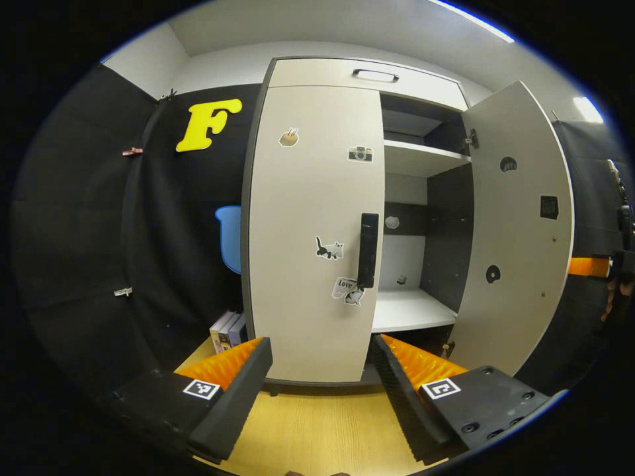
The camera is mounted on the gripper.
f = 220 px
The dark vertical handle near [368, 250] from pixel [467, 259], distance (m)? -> Estimated: 0.307 m.
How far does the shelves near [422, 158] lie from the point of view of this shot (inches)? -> Estimated at 18.3 in.
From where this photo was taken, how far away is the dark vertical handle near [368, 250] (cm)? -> Roughly 35.7 cm from the viewpoint.
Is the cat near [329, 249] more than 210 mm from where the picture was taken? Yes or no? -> Yes
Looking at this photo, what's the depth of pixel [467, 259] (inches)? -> It's roughly 17.2 in from the lens.
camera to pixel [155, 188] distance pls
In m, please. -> The depth is 0.735 m.
